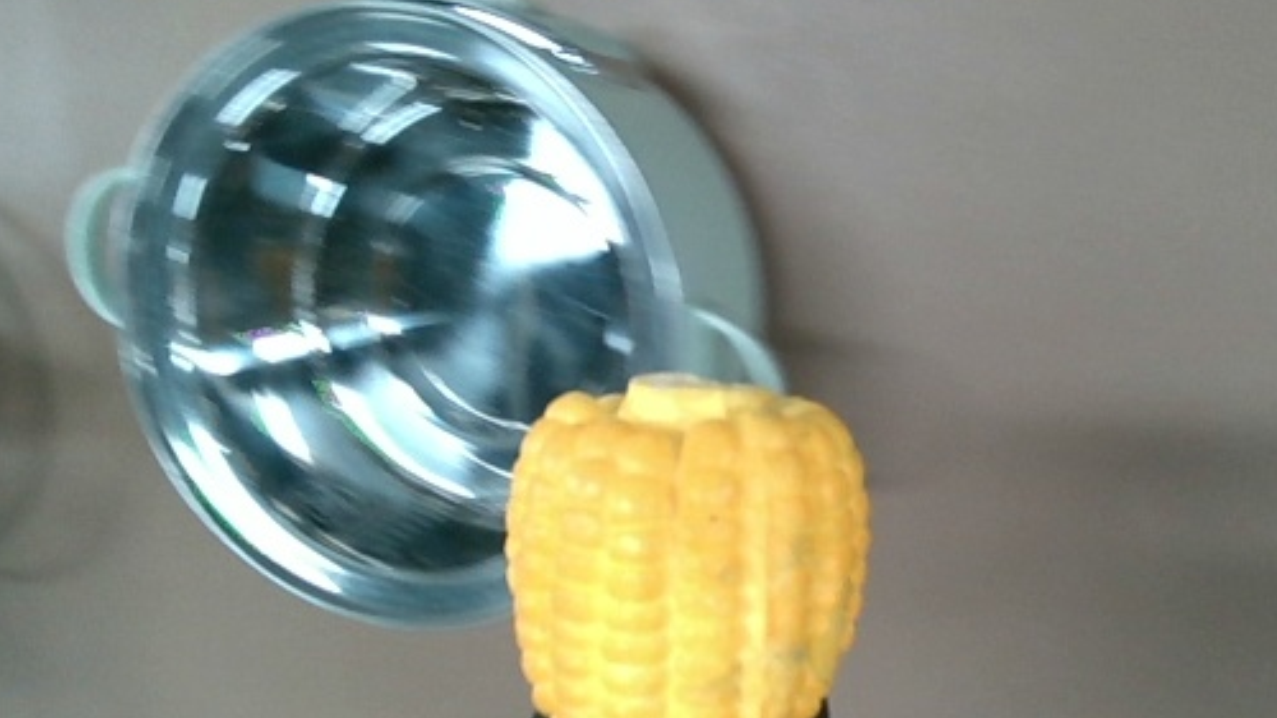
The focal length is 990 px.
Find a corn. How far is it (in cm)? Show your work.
Pixel: (690, 512)
Edge pixels: (527, 679), (833, 679)
Size in pixels = 833 - 527 = 306 px
True size ~ 4.2 cm
Depth = focal length * true size / size in pixels = 990 * 4.2 / 306 = 13.6 cm
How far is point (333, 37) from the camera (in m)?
0.358
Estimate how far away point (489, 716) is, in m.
0.542
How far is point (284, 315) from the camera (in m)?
0.433
